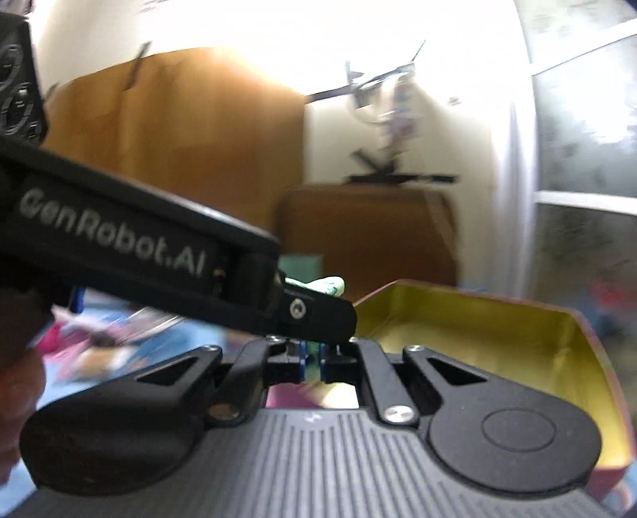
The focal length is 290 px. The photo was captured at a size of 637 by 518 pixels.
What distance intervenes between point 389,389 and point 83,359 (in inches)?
14.95

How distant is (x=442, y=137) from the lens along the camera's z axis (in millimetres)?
539

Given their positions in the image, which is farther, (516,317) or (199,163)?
(199,163)

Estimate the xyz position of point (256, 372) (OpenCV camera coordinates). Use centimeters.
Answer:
(-1.5, 3.1, 7.5)

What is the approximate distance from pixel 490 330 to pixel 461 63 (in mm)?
569

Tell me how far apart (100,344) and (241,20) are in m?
0.671

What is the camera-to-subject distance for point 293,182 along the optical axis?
1.814ft

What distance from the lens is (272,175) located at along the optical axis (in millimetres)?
546

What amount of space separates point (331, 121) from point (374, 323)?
0.380 meters

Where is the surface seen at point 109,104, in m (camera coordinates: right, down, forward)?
(-0.477, -0.358, 0.513)

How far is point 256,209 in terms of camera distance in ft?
1.856

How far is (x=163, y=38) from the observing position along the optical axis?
1.601 ft

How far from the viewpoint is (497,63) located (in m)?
0.477

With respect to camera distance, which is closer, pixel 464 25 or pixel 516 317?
pixel 516 317

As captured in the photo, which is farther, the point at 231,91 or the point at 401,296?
the point at 231,91

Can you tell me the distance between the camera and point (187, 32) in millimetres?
488

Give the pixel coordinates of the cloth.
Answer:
(329, 285)

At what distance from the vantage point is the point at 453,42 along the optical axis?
0.495 meters
